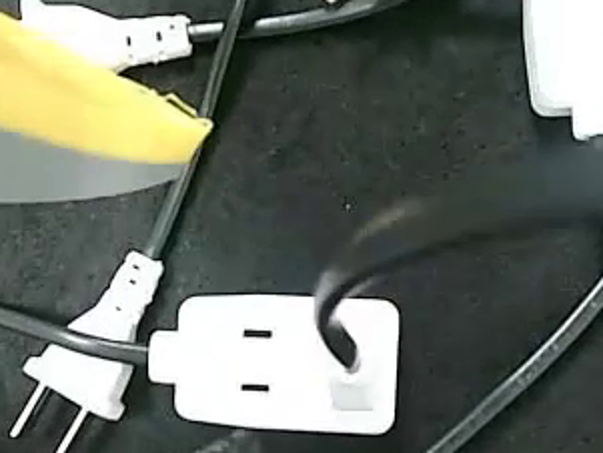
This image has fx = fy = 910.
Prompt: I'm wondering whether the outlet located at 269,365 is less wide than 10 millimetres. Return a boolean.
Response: False

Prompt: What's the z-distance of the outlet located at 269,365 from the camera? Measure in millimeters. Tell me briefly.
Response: Maybe 200 millimetres.

